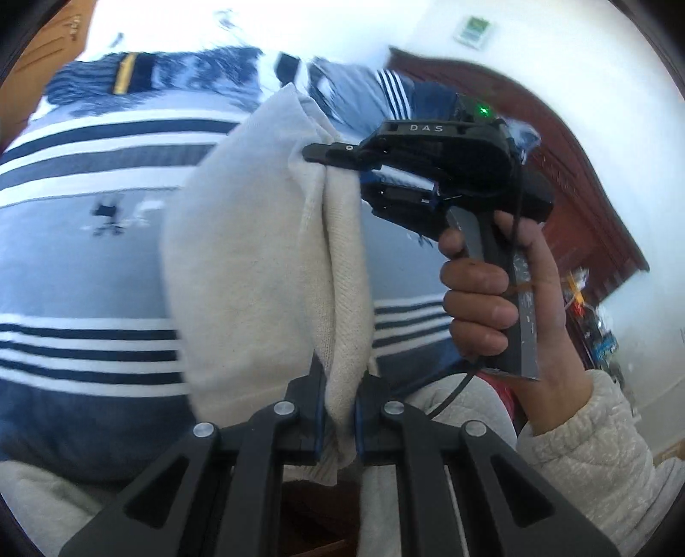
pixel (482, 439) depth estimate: 6.5 cm
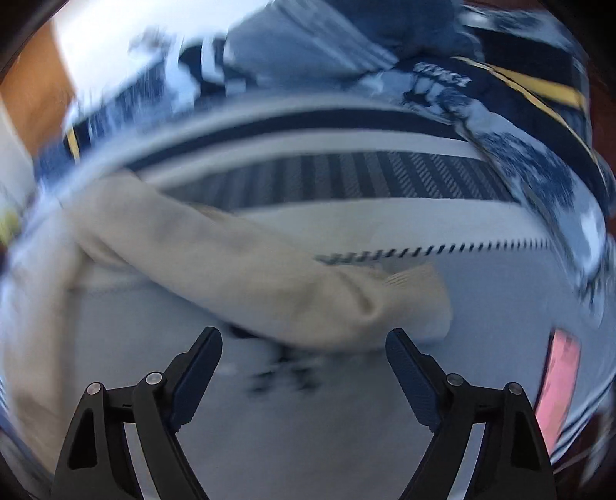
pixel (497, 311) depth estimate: 17.2 cm
